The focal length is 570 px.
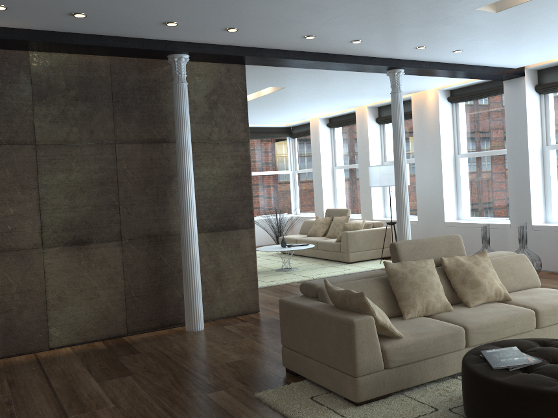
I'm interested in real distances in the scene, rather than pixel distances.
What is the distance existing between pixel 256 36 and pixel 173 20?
3.25ft

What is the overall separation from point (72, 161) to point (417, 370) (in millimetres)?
3860

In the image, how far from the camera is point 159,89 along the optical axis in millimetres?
6189

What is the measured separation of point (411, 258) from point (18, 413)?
125 inches

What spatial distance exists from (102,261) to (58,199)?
758 millimetres

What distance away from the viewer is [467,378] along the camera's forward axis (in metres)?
3.32

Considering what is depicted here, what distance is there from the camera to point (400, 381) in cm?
387

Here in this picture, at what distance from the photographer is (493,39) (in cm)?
644

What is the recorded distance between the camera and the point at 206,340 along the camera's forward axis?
5.69 metres

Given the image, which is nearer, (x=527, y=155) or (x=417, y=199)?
(x=527, y=155)

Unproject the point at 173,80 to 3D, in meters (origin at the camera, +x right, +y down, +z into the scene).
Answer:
(-1.15, -1.40, 6.26)

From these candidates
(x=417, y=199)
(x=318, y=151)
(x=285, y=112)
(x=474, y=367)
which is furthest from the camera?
(x=318, y=151)

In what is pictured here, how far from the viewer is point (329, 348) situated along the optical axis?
3931mm

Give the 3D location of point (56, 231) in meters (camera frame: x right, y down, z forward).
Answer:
(-2.18, 0.22, 5.71)

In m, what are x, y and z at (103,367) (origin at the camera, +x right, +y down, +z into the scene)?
(-1.51, 1.36, 5.03)

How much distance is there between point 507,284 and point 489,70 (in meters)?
4.02

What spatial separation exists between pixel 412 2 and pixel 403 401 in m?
3.29

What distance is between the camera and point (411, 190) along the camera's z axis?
11.2m

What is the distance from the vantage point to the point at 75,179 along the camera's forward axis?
5794mm

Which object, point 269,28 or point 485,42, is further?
point 485,42

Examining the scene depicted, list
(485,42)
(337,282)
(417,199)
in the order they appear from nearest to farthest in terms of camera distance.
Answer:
(337,282), (485,42), (417,199)

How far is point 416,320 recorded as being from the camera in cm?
435
